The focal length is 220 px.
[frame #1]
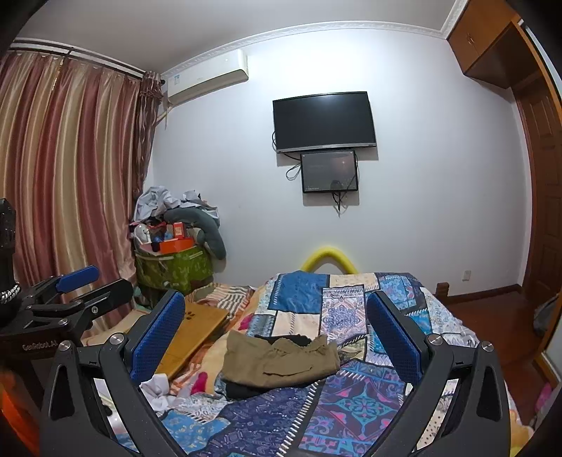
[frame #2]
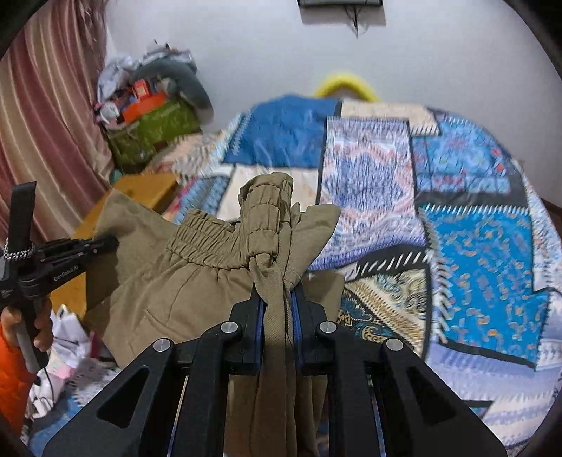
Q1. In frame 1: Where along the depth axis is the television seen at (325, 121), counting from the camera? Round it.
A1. 1.4 m.

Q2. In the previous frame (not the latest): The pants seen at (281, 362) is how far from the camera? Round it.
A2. 0.5 m.

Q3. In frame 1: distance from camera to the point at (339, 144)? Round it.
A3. 1.4 m.

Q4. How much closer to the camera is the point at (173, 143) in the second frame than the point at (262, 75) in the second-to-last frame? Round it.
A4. 0.7 m.

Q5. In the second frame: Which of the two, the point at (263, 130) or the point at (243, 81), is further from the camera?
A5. The point at (243, 81).

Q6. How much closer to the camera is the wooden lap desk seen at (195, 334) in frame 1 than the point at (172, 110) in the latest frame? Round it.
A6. 0.4 m.

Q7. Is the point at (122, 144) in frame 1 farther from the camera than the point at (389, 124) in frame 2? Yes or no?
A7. Yes.

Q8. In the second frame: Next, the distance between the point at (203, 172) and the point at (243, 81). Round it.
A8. 1.0 m.

